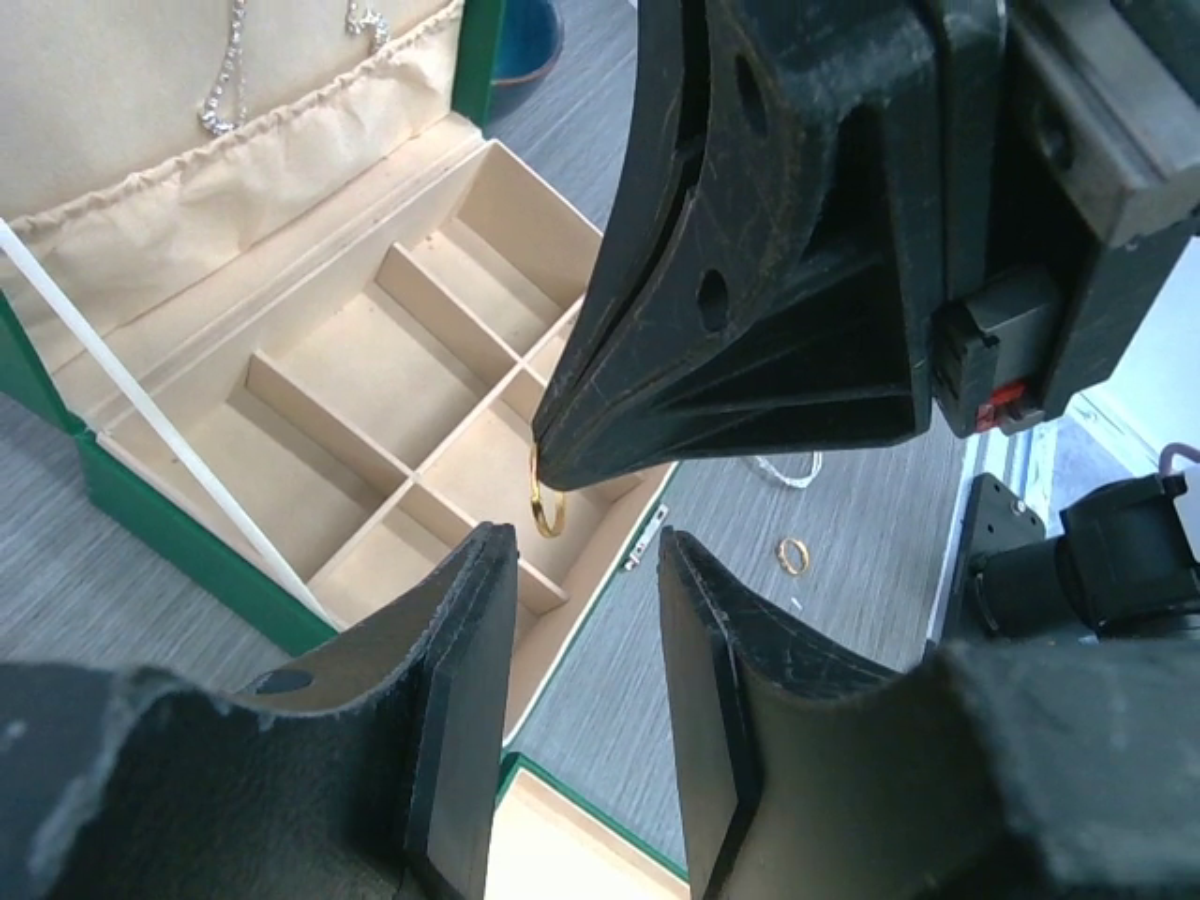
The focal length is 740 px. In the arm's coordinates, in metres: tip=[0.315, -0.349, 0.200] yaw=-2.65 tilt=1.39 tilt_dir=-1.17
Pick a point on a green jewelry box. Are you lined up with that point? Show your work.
Green jewelry box: pixel (347, 338)
Where the gripper would land if lowered vertically: (585, 543)
Offset right in the image ≈ -0.041 m
Offset up in the image ≈ 0.152 m
Image right, in the arm's axes = (cos(yaw), sin(yaw)) = (cos(-2.65), sin(-2.65)) = (-0.882, -0.472)
Image up, in the arm's axes = (-sin(yaw), cos(yaw)) = (0.472, -0.882)
Move = offset right × image right + offset up × image up = -0.041 × (-0.882, -0.472) + 0.152 × (0.472, -0.882) = (0.108, -0.115) m
Target = tip + move = (0.315, -0.349) + (0.108, -0.115) = (0.423, -0.464) m
Distance to move = √(0.108² + (-0.115)²) = 0.158 m
Lined up (within 0.02 m)? 0.158 ≥ 0.02, so no
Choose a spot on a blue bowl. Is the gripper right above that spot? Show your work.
Blue bowl: pixel (514, 60)
Where the gripper would land if lowered vertically: (585, 543)
Offset right in the image ≈ 0.012 m (measured in the arm's xy plane; from this camera angle, the point appears left of the landing spot)
Offset up in the image ≈ 0.335 m
Image right, in the arm's axes = (cos(yaw), sin(yaw)) = (cos(-2.65), sin(-2.65)) = (-0.882, -0.472)
Image up, in the arm's axes = (-sin(yaw), cos(yaw)) = (0.472, -0.882)
Move = offset right × image right + offset up × image up = 0.012 × (-0.882, -0.472) + 0.335 × (0.472, -0.882) = (0.148, -0.301) m
Target = tip + move = (0.315, -0.349) + (0.148, -0.301) = (0.463, -0.650) m
Distance to move = √(0.148² + (-0.301)²) = 0.335 m
Lined up (within 0.02 m)? 0.335 ≥ 0.02, so no
